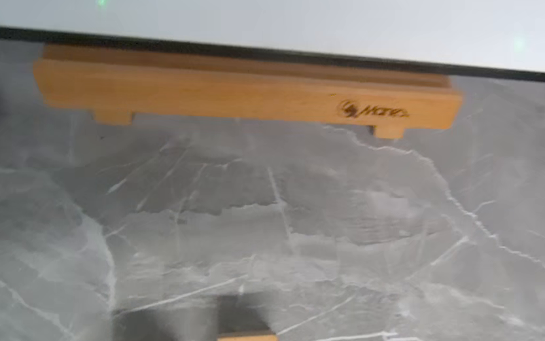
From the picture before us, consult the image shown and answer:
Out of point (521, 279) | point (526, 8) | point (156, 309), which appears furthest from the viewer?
point (521, 279)

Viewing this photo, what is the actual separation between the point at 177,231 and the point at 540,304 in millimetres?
226

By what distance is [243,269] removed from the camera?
0.797 feet

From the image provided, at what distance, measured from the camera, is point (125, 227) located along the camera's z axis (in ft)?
0.80

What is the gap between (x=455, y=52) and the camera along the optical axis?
22.3cm

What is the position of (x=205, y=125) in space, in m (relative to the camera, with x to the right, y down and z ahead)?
(-0.036, -0.021, 0.263)

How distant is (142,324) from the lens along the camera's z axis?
0.23 meters

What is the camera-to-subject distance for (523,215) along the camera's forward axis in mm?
266

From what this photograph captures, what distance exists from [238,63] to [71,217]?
116mm

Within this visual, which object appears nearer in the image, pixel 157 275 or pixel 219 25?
pixel 219 25

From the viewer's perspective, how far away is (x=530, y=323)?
0.25m

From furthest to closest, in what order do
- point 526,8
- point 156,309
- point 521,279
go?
point 521,279, point 156,309, point 526,8

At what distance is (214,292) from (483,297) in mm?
162

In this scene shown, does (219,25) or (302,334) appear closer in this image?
(219,25)

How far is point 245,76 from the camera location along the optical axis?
8.18 inches

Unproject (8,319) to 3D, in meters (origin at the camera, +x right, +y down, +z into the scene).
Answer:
(-0.130, 0.072, 0.227)

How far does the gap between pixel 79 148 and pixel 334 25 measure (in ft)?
0.48

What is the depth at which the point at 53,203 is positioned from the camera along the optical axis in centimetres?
24.4

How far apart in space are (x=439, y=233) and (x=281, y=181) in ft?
0.33

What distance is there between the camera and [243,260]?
24.4 cm

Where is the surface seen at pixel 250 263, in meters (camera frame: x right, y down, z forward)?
(-0.012, 0.050, 0.244)

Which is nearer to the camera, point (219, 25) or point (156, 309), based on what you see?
point (219, 25)

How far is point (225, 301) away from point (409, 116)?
133 mm
